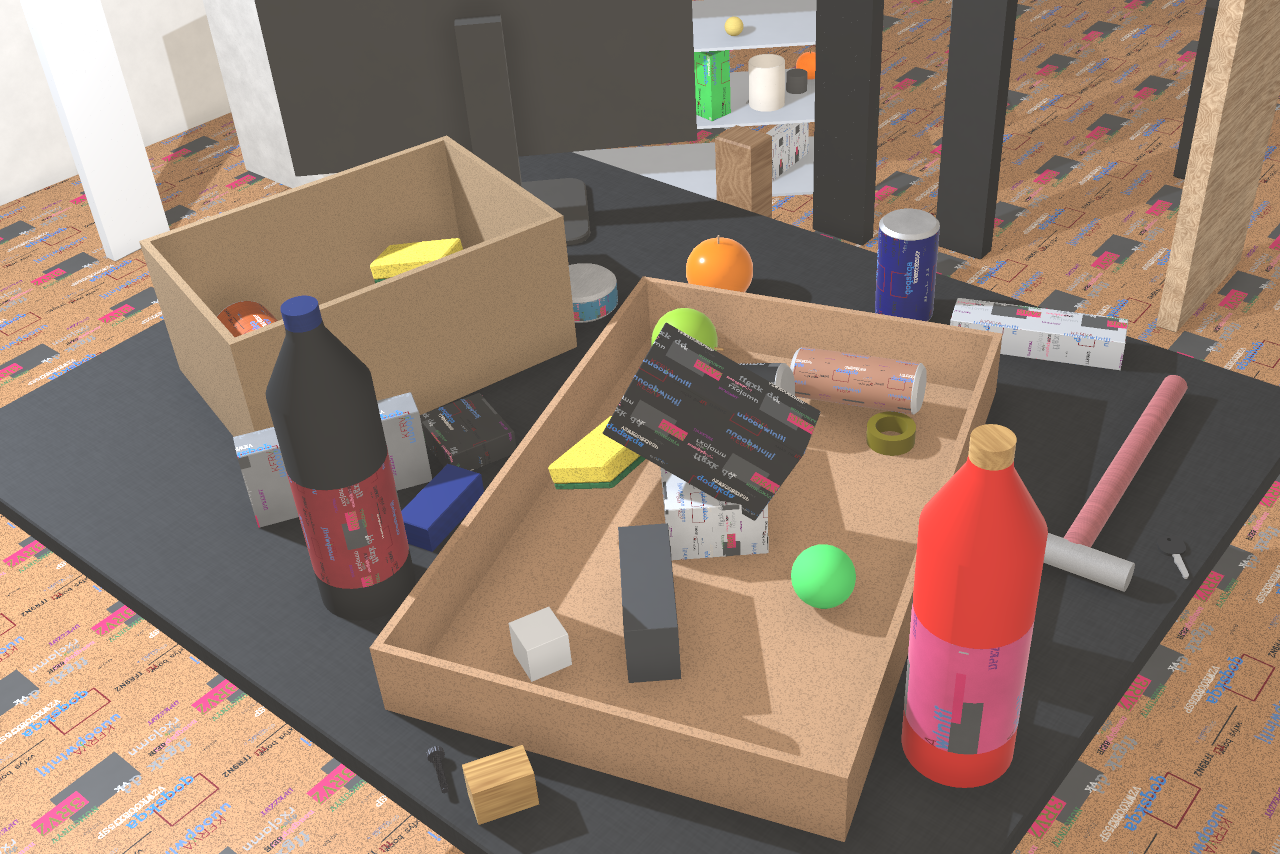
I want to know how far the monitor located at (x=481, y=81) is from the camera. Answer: 5.6 feet.
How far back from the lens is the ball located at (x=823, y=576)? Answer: 4.0 feet.
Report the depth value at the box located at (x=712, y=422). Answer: 4.0 feet.
